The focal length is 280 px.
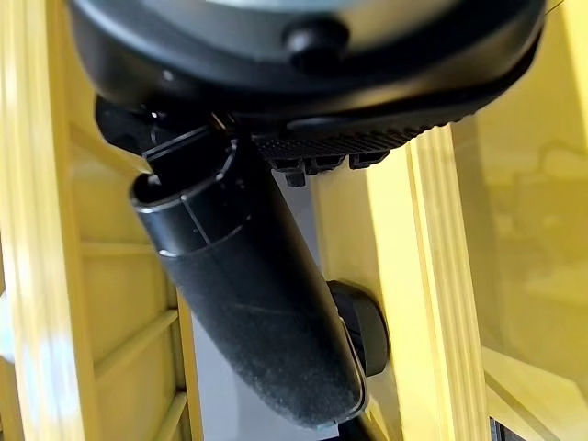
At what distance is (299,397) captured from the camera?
8.0cm

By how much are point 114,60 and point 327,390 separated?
91 mm

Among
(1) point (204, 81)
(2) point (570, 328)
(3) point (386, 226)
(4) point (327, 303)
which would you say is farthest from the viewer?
(2) point (570, 328)

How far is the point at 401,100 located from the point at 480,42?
0.014 metres

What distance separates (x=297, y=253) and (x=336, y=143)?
32 millimetres

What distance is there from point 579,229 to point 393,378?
0.379 metres

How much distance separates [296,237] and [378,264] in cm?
36.2

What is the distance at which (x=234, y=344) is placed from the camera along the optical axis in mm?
69

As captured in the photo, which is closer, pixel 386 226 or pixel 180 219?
pixel 180 219

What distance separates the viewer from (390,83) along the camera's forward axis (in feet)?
0.157

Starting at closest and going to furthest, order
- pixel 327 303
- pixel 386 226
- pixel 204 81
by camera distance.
1. pixel 204 81
2. pixel 327 303
3. pixel 386 226

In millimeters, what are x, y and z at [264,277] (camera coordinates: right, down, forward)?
(-7, 11, 62)

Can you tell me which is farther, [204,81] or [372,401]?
[372,401]

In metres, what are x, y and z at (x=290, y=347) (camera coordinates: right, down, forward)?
(-0.001, 0.030, 0.070)

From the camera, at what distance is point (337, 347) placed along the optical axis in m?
0.077

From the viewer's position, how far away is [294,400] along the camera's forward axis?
0.080 meters

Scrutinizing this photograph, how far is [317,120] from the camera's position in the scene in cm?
5.7

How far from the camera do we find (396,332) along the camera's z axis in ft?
1.237

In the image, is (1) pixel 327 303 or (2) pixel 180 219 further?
(1) pixel 327 303

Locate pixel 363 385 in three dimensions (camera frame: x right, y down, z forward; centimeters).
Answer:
(2.4, 5.2, 9.3)

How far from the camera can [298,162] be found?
0.383 feet

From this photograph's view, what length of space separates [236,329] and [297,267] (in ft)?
0.069

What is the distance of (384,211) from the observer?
1.213 feet
